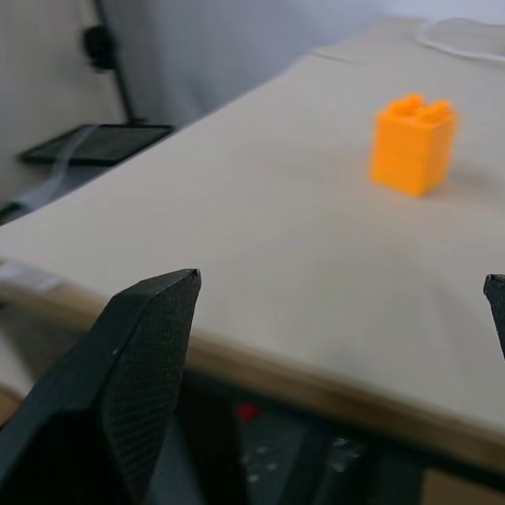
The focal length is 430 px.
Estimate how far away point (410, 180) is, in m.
0.23
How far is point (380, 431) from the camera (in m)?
0.15
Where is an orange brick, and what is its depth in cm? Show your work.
Position in the image: (412, 142)
Edges: (403, 192), (421, 95)
Size in the image = √((421 - 403)² + (192 - 95)²) = 99 px
Real size ≈ 5.5 cm
Depth = focal length × real size / size in the image = 430 × 5.5 / 99 = 23.9 cm
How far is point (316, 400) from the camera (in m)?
0.15
